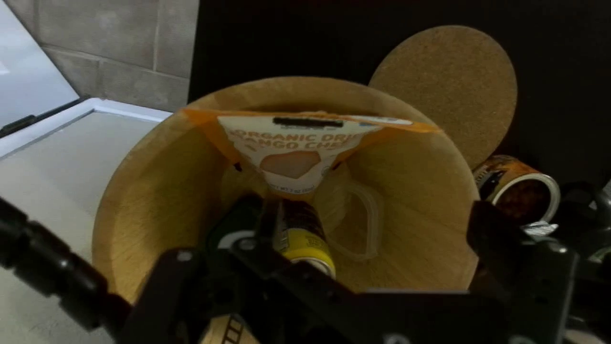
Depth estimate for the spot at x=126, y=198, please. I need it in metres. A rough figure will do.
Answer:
0.25
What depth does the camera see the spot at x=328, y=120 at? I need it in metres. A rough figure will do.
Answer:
0.22
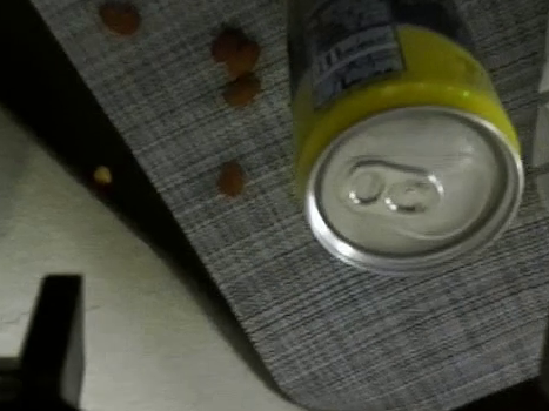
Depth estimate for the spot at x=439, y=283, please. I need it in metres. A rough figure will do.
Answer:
0.45
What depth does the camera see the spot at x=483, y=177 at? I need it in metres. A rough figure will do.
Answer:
0.22
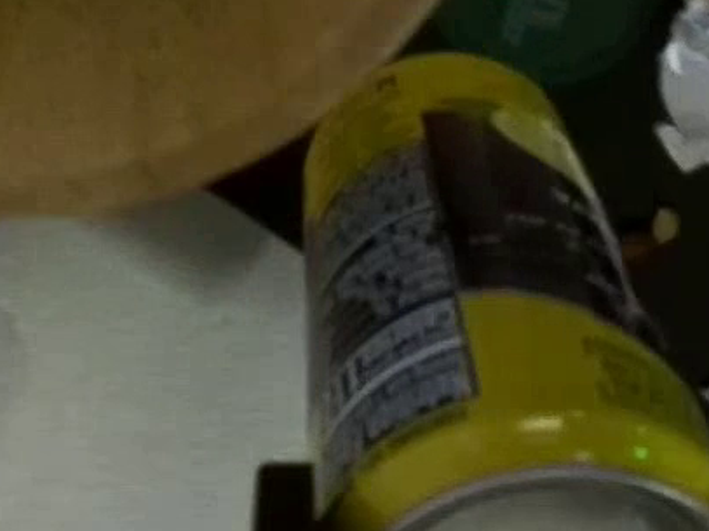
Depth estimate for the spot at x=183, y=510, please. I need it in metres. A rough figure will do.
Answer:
0.54
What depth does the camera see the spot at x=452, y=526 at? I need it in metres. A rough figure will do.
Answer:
0.14
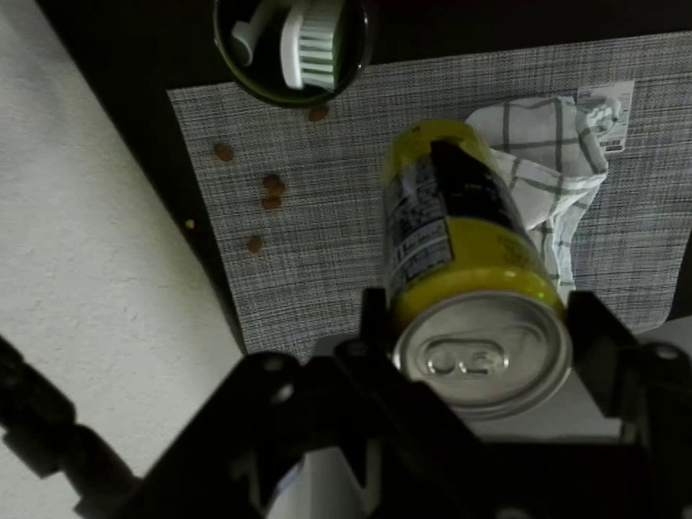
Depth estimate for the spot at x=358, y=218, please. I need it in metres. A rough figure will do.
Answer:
0.49
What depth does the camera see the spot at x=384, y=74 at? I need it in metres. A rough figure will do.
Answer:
0.41
